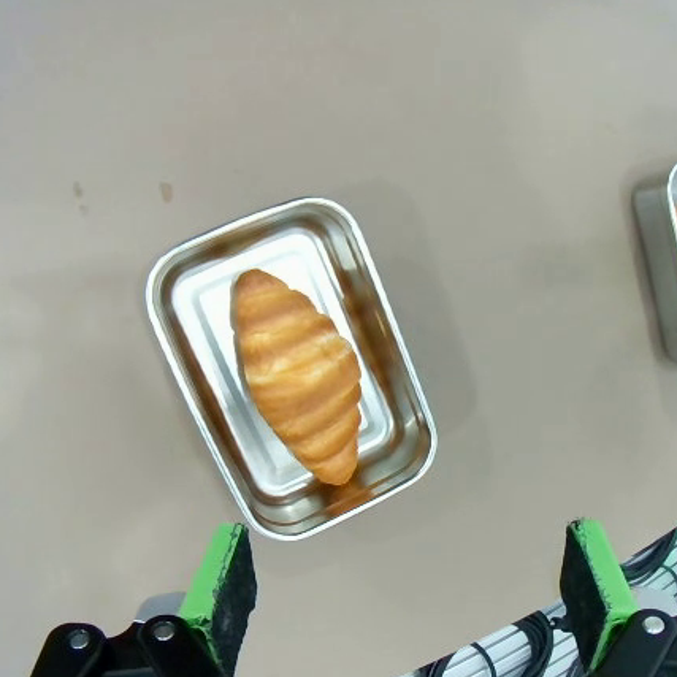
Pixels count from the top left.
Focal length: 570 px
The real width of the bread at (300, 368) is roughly 65 millimetres.
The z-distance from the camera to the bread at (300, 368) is 328 millimetres.
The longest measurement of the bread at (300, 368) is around 124 millimetres.
